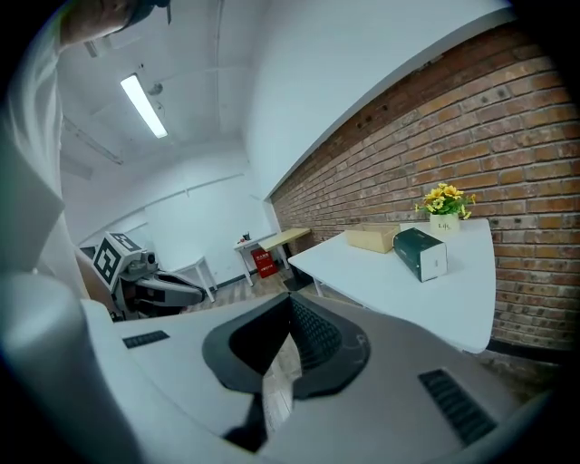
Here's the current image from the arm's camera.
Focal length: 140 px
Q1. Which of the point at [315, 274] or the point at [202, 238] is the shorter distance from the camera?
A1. The point at [315, 274].

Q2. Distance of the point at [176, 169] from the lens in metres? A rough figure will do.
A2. 2.2 m.

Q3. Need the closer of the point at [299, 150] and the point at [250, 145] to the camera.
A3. The point at [299, 150].

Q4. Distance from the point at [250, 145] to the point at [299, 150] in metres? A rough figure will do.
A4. 1.7 m.

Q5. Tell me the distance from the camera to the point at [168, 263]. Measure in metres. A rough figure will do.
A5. 2.2 m.

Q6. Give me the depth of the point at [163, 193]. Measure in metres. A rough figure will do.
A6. 2.2 m.

